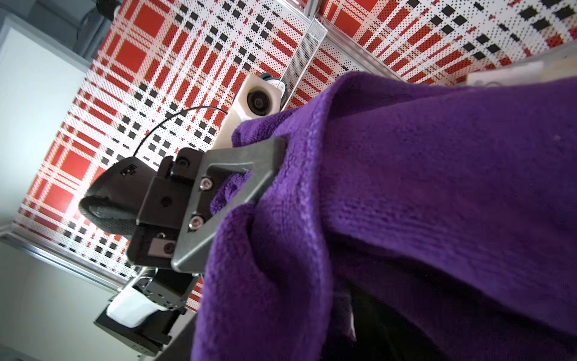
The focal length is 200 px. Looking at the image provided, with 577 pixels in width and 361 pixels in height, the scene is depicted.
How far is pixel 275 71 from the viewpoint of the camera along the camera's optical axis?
66.7 centimetres

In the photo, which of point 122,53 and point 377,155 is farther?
point 122,53

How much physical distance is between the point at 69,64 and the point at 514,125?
1.010 m

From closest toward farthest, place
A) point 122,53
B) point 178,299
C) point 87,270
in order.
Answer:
1. point 178,299
2. point 122,53
3. point 87,270

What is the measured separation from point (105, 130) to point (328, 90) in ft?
2.678

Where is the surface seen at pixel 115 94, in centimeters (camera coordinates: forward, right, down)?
(61.7, -53.2, -24.1)

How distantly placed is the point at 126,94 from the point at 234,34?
0.377 metres

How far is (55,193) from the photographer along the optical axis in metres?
0.639

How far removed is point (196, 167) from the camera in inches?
5.41

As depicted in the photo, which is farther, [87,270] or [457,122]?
[87,270]

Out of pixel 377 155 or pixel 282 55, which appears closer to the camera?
pixel 377 155

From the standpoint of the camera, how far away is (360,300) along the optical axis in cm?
7.0

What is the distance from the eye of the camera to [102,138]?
2.078ft

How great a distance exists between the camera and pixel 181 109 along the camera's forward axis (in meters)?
0.655

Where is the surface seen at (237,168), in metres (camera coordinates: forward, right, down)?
(0.110, -0.028, -0.005)

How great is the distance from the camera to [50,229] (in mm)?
655

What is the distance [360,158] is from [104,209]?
0.211m

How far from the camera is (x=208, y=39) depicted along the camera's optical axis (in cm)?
62.9

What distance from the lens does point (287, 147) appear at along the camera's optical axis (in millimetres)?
83

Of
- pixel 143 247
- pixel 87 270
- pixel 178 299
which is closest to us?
pixel 143 247

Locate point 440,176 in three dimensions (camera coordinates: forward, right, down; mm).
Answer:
(62, 47, -1)

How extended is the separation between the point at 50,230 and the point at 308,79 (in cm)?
96.9

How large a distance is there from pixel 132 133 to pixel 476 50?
975 millimetres
